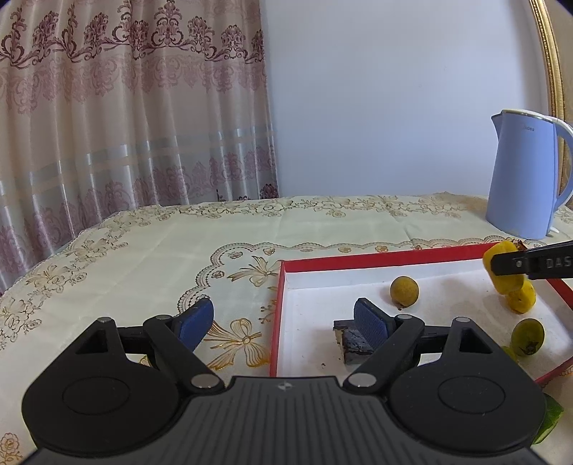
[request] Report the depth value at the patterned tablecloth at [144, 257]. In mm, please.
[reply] 380 millimeters.
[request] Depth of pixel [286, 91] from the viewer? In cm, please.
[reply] 111 centimeters.
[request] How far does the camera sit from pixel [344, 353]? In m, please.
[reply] 0.17 meters.
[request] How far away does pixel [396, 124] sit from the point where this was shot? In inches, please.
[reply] 38 inches.
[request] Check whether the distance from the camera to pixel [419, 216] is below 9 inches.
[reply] No.
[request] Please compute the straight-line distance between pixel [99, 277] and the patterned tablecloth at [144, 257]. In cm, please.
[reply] 8 centimeters.
